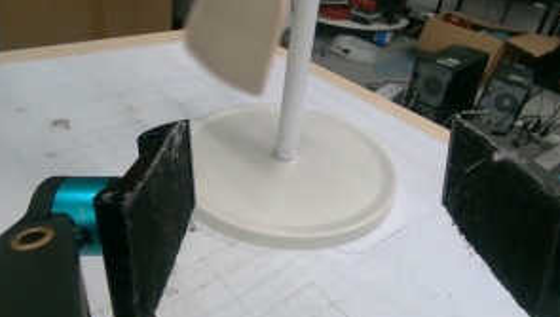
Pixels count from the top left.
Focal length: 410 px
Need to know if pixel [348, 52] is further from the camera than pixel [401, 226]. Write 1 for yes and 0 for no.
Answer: 1
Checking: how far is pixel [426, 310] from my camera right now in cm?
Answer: around 27.6 centimetres
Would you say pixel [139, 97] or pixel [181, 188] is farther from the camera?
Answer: pixel [139, 97]
